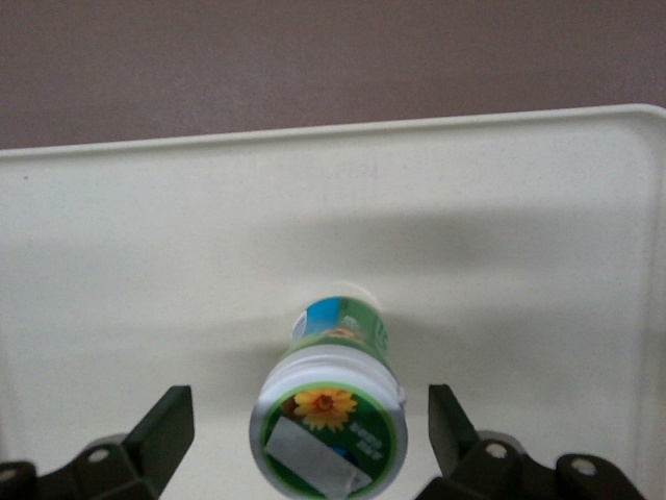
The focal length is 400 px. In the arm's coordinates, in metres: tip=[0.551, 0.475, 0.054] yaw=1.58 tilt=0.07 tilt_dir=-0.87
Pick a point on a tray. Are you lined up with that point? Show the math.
Tray: at (125, 270)
Spot straight below the gripper: (312, 388)
Error right in the picture ≈ -0.108 m
Error up in the picture ≈ 0.035 m
Picture right, in the arm's axes = (cos(yaw), sin(yaw)) = (cos(1.58), sin(1.58)) = (-0.009, 1.000)
Picture up, in the arm's axes = (-sin(yaw), cos(yaw)) = (-1.000, -0.009)
Move = error right × picture right + error up × picture up = -0.108 × (-0.009, 1.000) + 0.035 × (-1.000, -0.009) = (-0.034, -0.108) m
Goal = tip + move = (0.551, 0.475) + (-0.034, -0.108) = (0.517, 0.367) m
Length of the move = √((-0.034)² + (-0.108)²) = 0.113 m
Lined up (within 0.02 m)? 0.113 ≥ 0.02, so no
